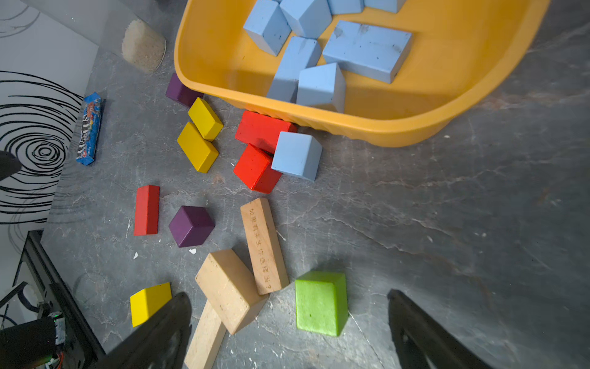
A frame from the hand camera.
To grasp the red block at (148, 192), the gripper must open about 1.2 in.
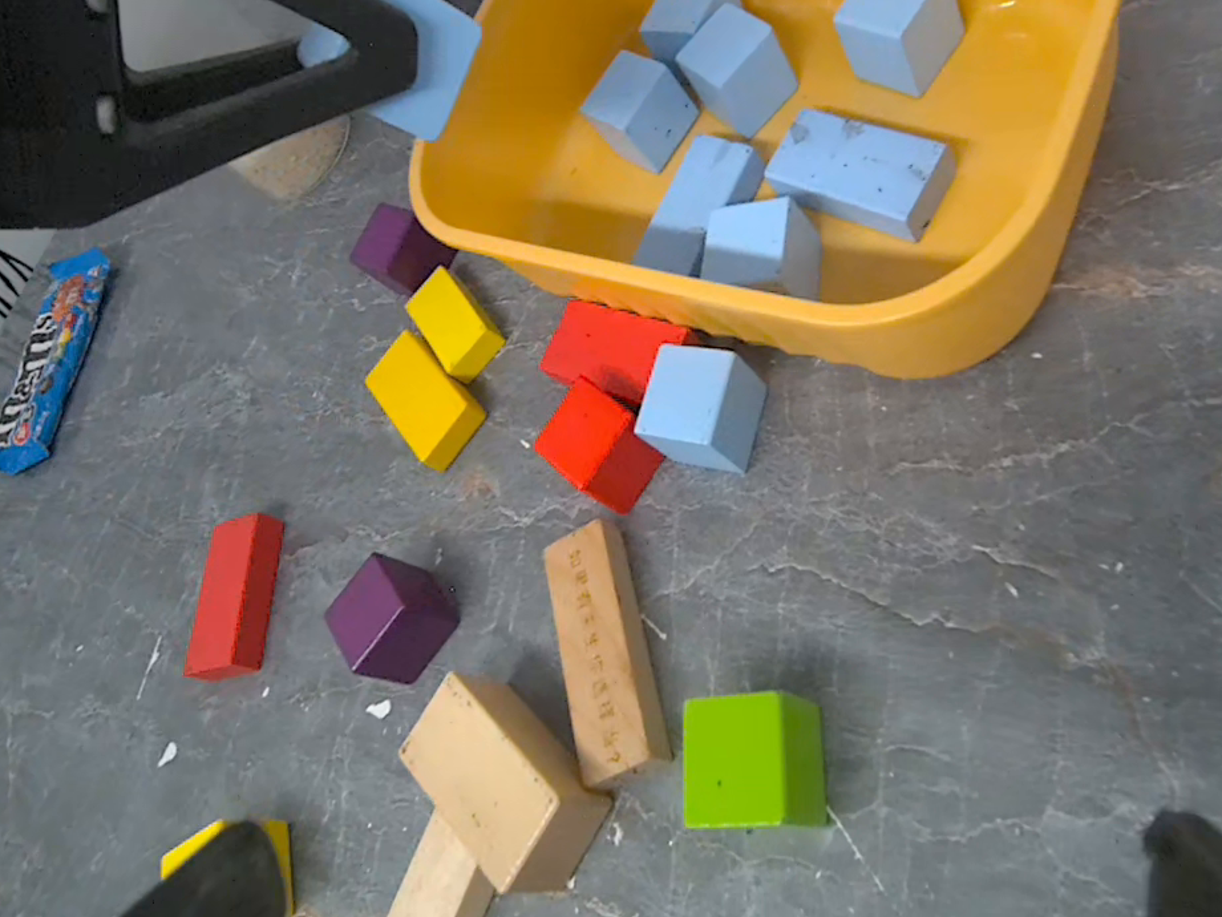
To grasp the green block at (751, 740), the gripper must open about 1.5 in.
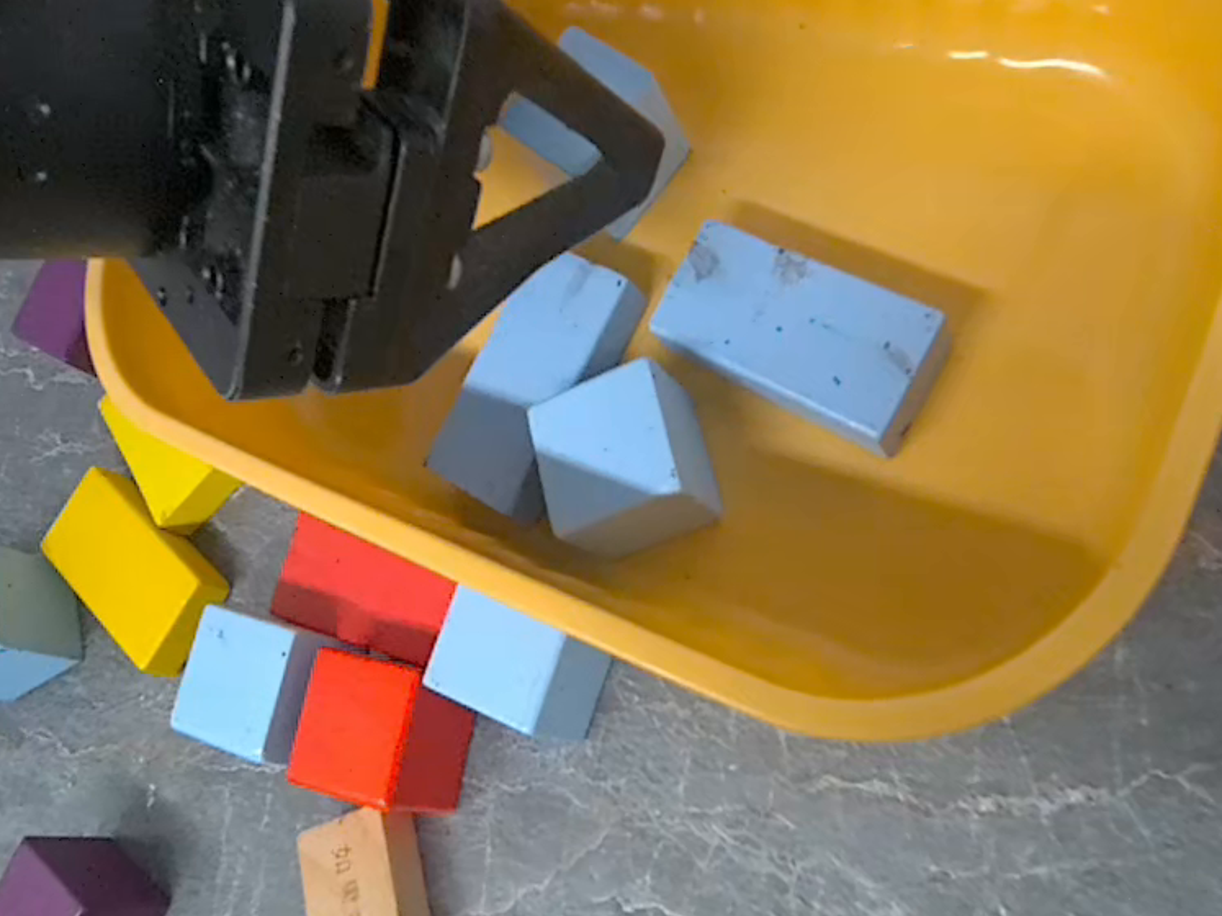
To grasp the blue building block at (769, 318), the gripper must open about 1.2 in.
